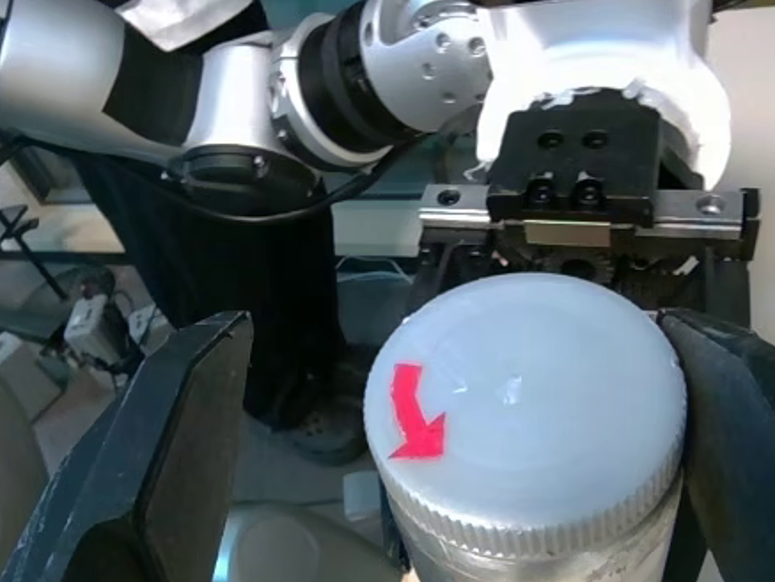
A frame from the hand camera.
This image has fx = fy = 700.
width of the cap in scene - 1.9 inches
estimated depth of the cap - 4.1 inches
